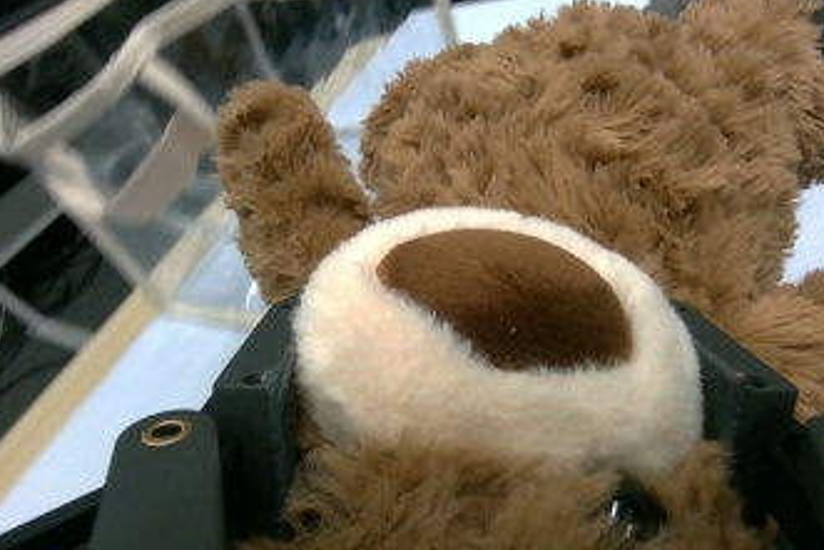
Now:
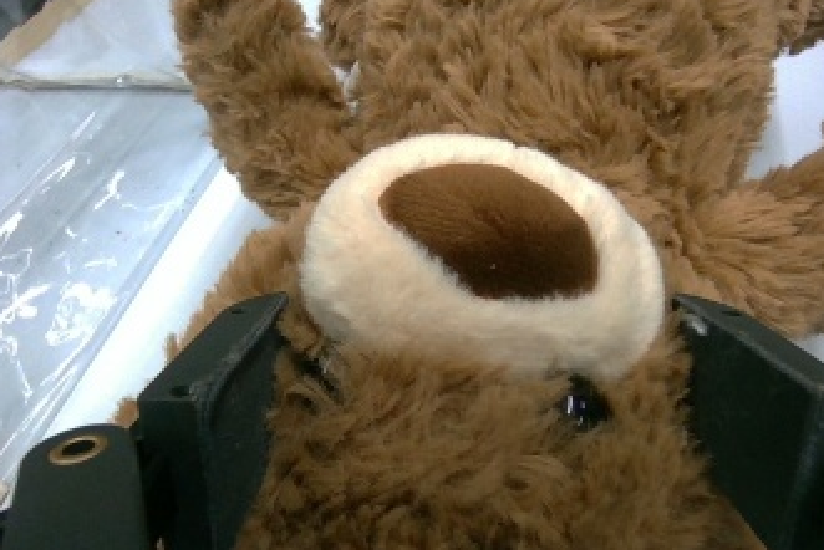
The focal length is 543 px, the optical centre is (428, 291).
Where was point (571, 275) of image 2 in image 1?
moved
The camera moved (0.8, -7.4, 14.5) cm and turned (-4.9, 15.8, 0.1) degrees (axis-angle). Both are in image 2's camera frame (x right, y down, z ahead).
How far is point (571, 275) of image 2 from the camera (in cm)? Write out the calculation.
In image 1: it moved, so can't triangulate
Depth ≈ 8.8 cm
